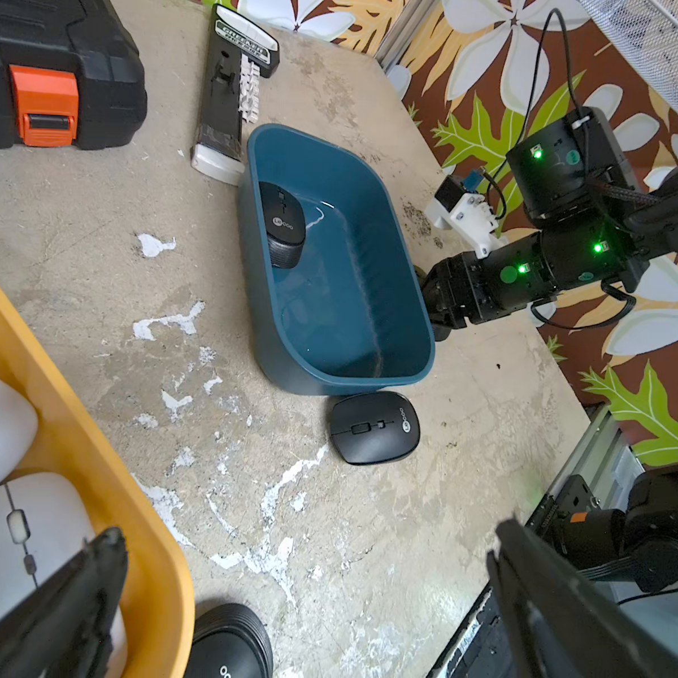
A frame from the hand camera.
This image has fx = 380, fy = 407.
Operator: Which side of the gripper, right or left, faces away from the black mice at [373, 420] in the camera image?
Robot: Left.
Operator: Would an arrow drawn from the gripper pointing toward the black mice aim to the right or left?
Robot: Right.
